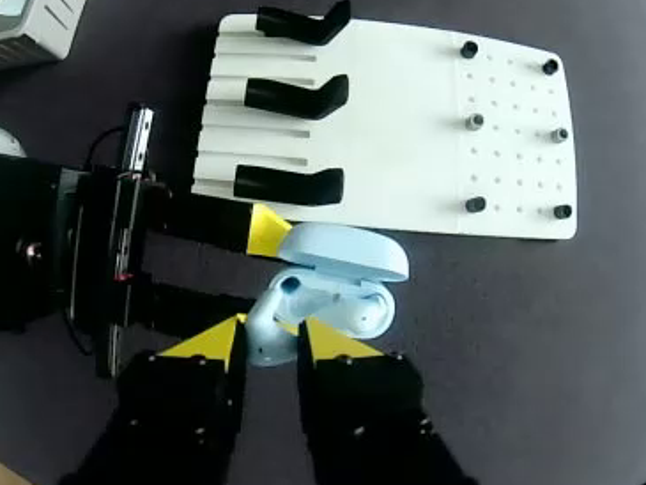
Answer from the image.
1. what depth is the spot at pixel (358, 179) at
In inches, please. Roughly is fine.
10 inches
2. quick q: the white board near (411, 131) farther from cam than the spot at pixel (232, 333)? (yes/no)
Yes
3. Where along the depth axis is the spot at pixel (574, 176), counting from the camera? In inches, please. Roughly is fine.
10 inches
4. Compute the depth of the spot at pixel (438, 383) in camera coordinates. In inches, please. Roughly is fine.
10 inches
5. What distance separates the spot at pixel (289, 165) from the camera? In inches, please. Roughly is fine.
10 inches
6. So how far away from us is the spot at pixel (475, 386) in this picture? In inches, please. Roughly is fine.
10 inches
